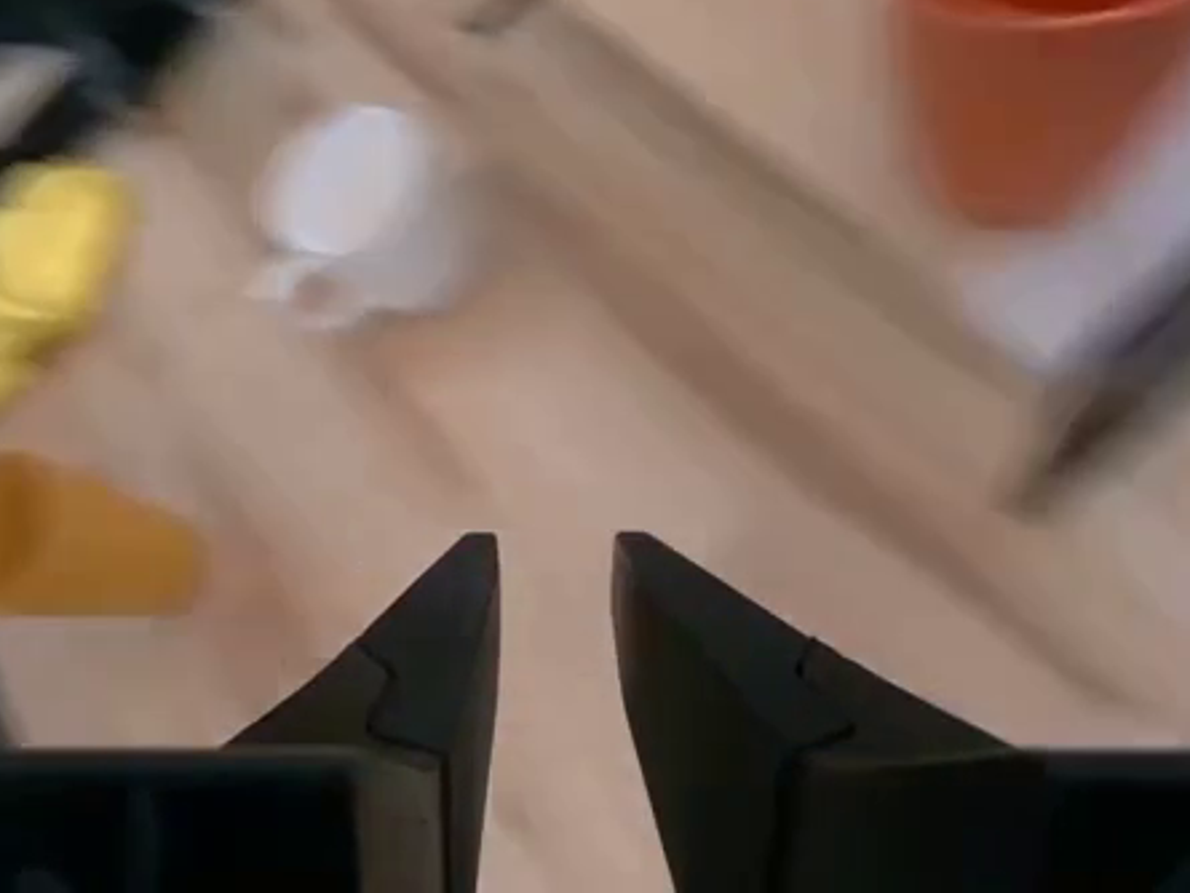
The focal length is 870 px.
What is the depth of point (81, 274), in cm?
63.4
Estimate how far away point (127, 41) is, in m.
0.676
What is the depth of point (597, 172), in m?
0.496
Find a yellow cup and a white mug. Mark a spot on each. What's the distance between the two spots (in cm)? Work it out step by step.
Yellow cup: pixel (49, 546), depth ≈ 41.6 cm
White mug: pixel (365, 215), depth ≈ 43.7 cm
Offset across the image ≈ 22.2 cm
Depth offset = 43.7 − 41.6 = 2.1 cm
Total distance = √(offset across the image² + depth offset²) = √(22.2² + 2.1²) = 22.3 cm
